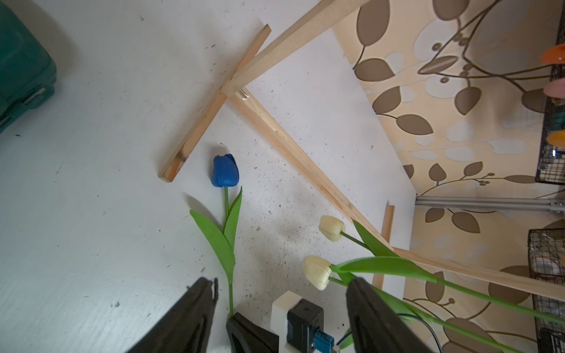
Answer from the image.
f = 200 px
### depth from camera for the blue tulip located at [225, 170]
Approximately 10.1 in.

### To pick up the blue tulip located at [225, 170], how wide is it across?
Approximately 1.3 in.

